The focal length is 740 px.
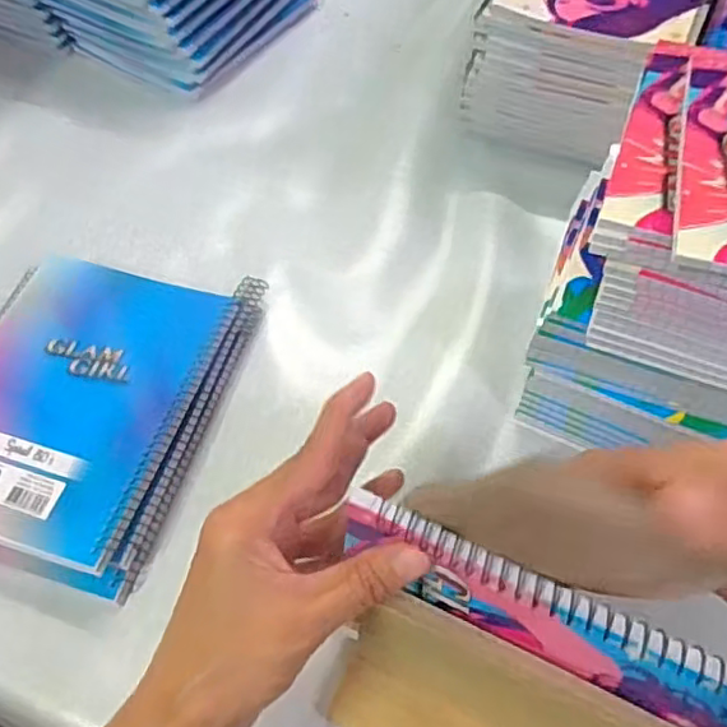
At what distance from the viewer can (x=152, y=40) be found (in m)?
0.66

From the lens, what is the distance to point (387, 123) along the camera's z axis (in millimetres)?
659

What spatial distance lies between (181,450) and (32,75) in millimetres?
465

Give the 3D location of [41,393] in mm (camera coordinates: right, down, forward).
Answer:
(-202, 19, 455)

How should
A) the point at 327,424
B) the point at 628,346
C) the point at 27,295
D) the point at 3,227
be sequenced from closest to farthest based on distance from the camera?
1. the point at 327,424
2. the point at 628,346
3. the point at 27,295
4. the point at 3,227

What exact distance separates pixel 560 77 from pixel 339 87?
0.696 ft

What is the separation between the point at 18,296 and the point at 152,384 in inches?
4.97

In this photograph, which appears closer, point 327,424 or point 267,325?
point 327,424

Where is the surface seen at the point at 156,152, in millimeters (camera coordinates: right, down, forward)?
(-184, -187, 649)

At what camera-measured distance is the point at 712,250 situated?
1.016ft

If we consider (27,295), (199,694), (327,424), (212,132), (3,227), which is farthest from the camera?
(212,132)

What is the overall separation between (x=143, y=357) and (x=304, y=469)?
0.744ft

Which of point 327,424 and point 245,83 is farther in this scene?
point 245,83

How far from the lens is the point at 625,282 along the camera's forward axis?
1.143 feet

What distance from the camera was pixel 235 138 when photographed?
0.65 m

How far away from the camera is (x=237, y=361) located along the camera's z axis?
1.676ft

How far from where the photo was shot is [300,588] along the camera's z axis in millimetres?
273

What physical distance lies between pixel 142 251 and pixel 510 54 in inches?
12.76

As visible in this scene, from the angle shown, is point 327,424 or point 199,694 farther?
point 327,424

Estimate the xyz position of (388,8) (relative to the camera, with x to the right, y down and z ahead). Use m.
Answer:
(0.025, -0.361, 0.754)

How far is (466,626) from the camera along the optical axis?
0.979ft

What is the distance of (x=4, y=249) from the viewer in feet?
1.87

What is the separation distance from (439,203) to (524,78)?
115 mm
